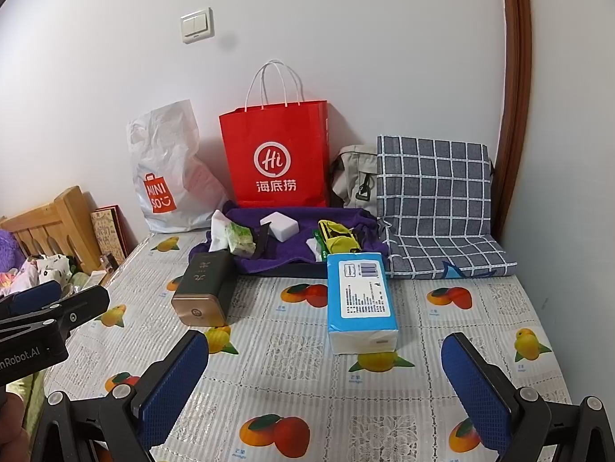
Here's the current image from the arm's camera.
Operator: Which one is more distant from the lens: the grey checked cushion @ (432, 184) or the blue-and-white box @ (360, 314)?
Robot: The grey checked cushion is deeper.
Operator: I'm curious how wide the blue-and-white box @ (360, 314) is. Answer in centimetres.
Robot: It measures about 8.5 centimetres.
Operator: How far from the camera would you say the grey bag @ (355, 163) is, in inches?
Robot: The camera is 23.2 inches from the grey bag @ (355, 163).
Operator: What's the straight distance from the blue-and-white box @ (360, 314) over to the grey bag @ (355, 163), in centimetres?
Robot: The distance is about 37.1 centimetres.
